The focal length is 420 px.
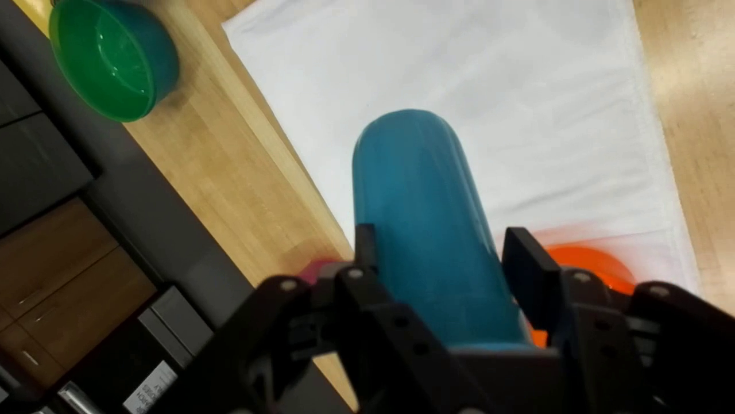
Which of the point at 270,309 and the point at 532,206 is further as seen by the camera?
the point at 532,206

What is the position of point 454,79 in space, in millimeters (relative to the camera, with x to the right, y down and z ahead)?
(71, -105, 346)

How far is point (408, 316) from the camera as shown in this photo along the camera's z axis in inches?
3.80

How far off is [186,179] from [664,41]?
51.8cm

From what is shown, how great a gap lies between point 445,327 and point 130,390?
9.009 feet

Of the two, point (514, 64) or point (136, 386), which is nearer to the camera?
point (514, 64)

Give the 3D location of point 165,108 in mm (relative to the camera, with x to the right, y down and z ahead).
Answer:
(-237, -115, 493)

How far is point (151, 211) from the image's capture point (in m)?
2.38

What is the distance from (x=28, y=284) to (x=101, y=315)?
385 millimetres

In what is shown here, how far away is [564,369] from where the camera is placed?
8.9 centimetres

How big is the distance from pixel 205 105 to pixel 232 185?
0.337 feet

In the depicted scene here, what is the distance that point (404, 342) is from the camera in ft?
0.29

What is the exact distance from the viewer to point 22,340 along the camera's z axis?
1.99 m

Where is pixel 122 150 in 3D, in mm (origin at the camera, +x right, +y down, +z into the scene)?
(-1289, -294, 2209)

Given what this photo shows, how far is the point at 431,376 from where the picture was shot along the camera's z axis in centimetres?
7.6

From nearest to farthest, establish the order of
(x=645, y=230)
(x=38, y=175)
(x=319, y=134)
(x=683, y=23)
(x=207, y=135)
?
(x=683, y=23), (x=645, y=230), (x=319, y=134), (x=207, y=135), (x=38, y=175)

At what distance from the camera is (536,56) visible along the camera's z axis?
0.32m

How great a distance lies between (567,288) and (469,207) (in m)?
0.06

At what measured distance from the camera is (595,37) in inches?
11.65

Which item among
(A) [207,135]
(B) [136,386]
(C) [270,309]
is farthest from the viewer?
(B) [136,386]

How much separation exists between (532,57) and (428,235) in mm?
227

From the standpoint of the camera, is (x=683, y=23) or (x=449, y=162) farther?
(x=683, y=23)

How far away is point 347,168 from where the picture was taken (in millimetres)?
433
